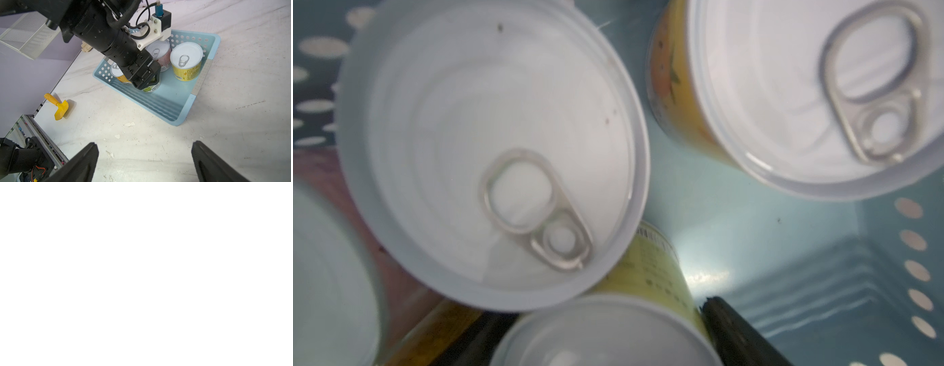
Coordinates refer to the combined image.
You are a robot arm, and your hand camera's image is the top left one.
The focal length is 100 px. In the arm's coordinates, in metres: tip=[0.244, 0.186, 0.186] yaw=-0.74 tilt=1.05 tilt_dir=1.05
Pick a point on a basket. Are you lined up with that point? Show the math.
Basket: at (170, 100)
Spot straight below the gripper: (171, 151)
Error right in the image ≈ 0.013 m
Error up in the image ≈ 0.115 m
Image right, in the arm's axes = (cos(yaw), sin(yaw)) = (cos(-0.74), sin(-0.74)) = (0.738, -0.674)
Image up, in the arm's axes = (-sin(yaw), cos(yaw)) = (0.674, 0.738)
Move = error right · image right + error up · image up = 0.013 · (0.738, -0.674) + 0.115 · (0.674, 0.738) = (0.087, 0.076) m
Target = tip + move = (0.244, 0.186) + (0.087, 0.076) = (0.331, 0.262) m
Length of the move = √(0.087² + 0.076²) = 0.116 m
Lined up (within 0.02 m)? 0.116 ≥ 0.02, so no
